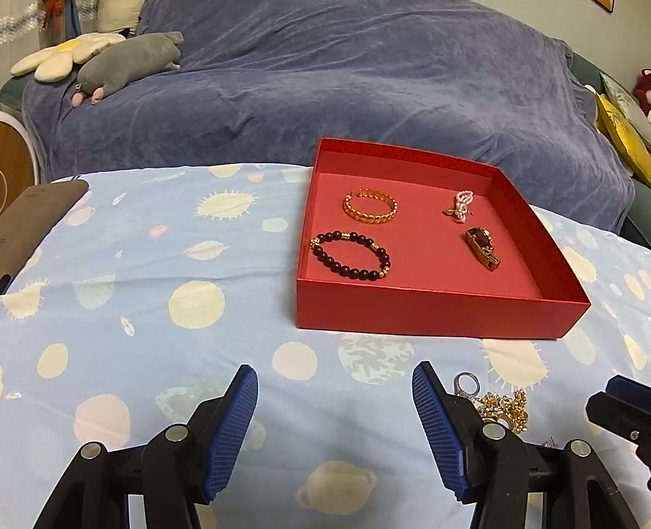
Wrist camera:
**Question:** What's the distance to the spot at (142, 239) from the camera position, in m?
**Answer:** 0.272 m

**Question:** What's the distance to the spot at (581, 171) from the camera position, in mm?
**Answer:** 751 mm

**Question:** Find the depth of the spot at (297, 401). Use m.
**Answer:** 0.179 m

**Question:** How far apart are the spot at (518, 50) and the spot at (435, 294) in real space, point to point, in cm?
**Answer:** 149.3 cm

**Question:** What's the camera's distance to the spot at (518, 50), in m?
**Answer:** 0.968 m

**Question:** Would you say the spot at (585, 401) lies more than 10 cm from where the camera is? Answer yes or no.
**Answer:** yes

